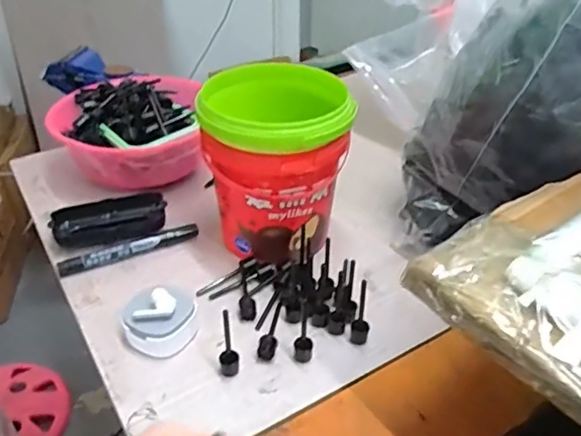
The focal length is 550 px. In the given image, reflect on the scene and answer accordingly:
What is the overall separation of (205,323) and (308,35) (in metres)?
1.530

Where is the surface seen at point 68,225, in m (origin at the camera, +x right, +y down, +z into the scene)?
(-0.224, 0.007, 0.553)

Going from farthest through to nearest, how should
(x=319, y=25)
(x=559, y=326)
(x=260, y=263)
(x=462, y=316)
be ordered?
(x=319, y=25) → (x=260, y=263) → (x=462, y=316) → (x=559, y=326)

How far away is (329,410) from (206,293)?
161 mm

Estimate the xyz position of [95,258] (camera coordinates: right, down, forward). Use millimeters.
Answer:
(-184, 38, 518)

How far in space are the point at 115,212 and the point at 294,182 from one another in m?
0.222

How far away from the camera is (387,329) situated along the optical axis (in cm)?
46.3

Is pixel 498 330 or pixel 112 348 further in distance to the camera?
pixel 112 348

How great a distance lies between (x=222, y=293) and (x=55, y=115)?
11.94 inches

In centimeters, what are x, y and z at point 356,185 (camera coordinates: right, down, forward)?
(9.0, -4.5, 75.0)

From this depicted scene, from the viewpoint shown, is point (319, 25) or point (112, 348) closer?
point (112, 348)

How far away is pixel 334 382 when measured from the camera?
1.369 ft

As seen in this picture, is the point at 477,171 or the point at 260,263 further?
the point at 260,263

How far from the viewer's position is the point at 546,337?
27.2 cm

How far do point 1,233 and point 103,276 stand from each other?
104.7cm

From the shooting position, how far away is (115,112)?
0.615 metres

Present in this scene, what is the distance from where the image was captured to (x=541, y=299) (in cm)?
28.3

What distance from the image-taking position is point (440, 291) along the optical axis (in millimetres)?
312

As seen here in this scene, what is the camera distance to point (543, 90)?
375 millimetres

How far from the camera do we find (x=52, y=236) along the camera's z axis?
21.45 inches

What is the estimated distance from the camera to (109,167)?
1.888 feet

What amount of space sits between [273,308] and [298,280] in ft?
0.112

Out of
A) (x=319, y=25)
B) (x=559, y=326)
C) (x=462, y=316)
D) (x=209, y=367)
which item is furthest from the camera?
(x=319, y=25)
